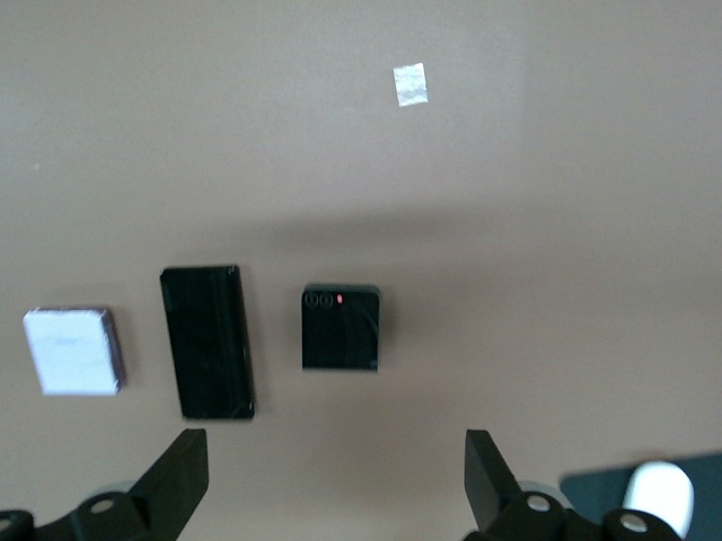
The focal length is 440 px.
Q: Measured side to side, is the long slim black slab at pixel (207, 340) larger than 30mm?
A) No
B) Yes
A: B
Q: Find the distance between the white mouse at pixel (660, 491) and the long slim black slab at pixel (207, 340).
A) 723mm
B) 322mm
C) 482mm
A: C
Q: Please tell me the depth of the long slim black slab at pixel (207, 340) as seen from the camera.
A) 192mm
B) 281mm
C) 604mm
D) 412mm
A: D
